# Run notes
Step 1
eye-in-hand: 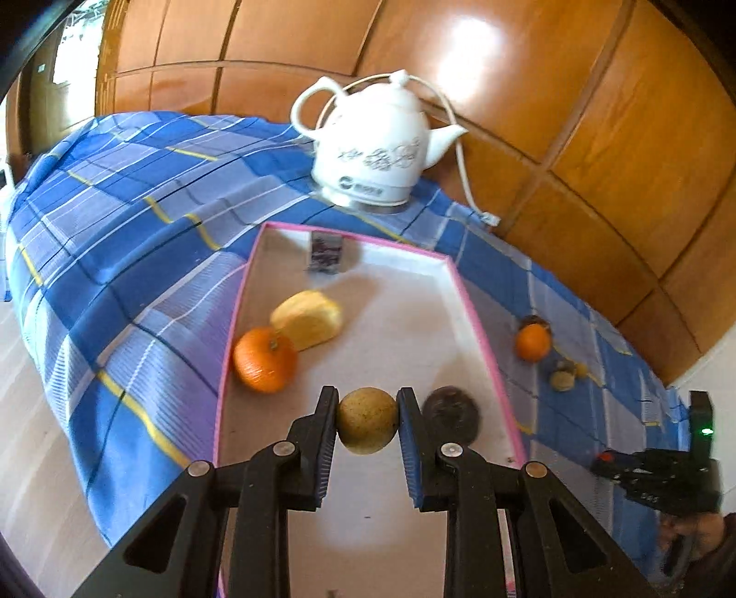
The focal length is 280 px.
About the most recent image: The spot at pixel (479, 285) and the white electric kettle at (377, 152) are 20 cm apart.
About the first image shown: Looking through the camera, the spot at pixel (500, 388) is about 20 cm away.
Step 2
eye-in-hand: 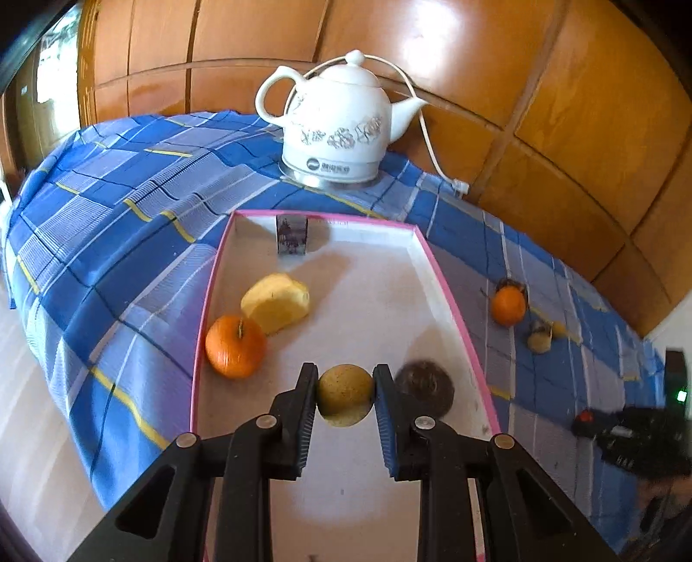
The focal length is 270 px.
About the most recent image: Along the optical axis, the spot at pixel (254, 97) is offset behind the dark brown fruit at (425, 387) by 29 cm.
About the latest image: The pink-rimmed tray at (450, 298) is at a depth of 21 cm.
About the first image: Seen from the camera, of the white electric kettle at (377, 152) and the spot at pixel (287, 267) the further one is the white electric kettle at (377, 152).
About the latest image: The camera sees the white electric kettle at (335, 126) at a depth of 27 cm.
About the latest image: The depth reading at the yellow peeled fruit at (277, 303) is 18 cm.
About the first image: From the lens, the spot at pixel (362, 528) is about 13 cm away.
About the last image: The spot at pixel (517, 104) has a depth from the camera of 29 cm.
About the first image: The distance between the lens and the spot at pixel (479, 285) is 33 cm.
